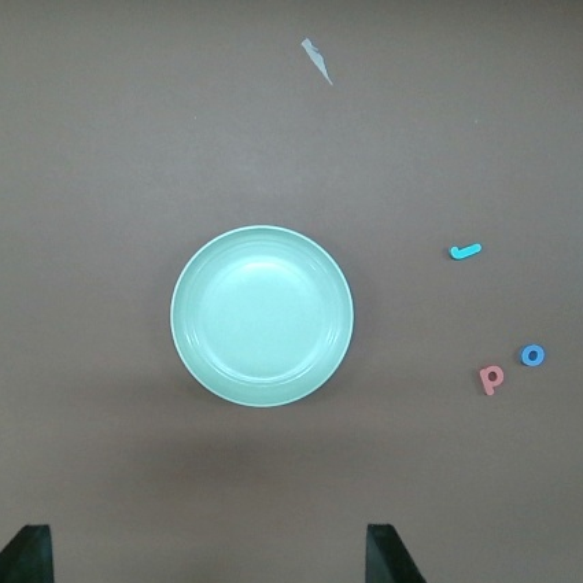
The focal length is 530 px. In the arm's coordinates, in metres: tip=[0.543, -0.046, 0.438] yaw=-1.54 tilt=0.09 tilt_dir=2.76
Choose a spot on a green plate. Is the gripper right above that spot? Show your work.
Green plate: pixel (262, 302)
Going straight down, the gripper lands at: (248, 324)
Error right in the image ≈ 0.016 m
Error up in the image ≈ 0.024 m
Image right, in the arm's axes = (cos(yaw), sin(yaw)) = (cos(-1.54), sin(-1.54)) = (0.031, -1.000)
Image up, in the arm's axes = (-sin(yaw), cos(yaw)) = (1.000, 0.031)
Move = error right × image right + error up × image up = 0.016 × (0.031, -1.000) + 0.024 × (1.000, 0.031) = (0.024, -0.015) m
Target = tip + move = (0.543, -0.046) + (0.024, -0.015) = (0.567, -0.061) m
Distance to move = √(0.024² + (-0.015)²) = 0.028 m
Lined up (within 0.02 m)? 0.028 ≥ 0.02, so no
